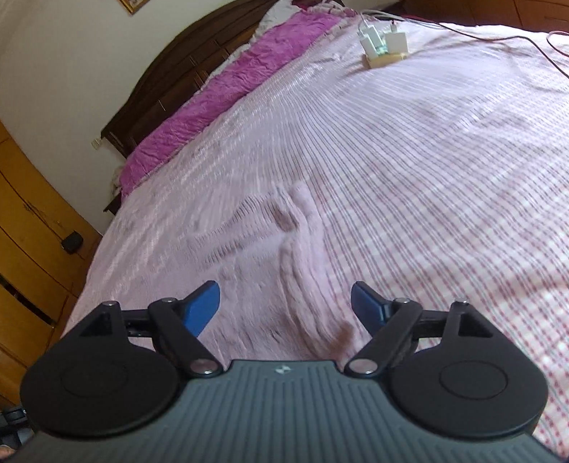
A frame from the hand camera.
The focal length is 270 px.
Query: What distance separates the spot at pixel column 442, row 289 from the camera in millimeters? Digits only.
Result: 144
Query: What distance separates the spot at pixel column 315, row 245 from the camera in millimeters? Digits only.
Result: 226
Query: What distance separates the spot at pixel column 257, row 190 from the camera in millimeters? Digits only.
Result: 409
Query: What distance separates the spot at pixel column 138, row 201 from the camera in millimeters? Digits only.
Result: 1142
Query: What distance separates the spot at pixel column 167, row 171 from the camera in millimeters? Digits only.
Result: 1171
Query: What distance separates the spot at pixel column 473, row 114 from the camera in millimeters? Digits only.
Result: 224
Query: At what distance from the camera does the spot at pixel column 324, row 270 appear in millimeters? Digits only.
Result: 208
